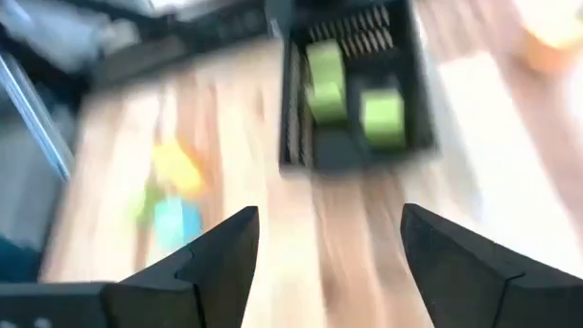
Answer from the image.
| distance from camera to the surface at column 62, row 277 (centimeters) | 34 |
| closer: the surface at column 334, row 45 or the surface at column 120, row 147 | surface at column 334, row 45 |
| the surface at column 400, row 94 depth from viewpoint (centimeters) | 27 |
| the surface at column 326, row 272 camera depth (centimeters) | 24 |
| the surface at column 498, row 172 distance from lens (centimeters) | 22 |
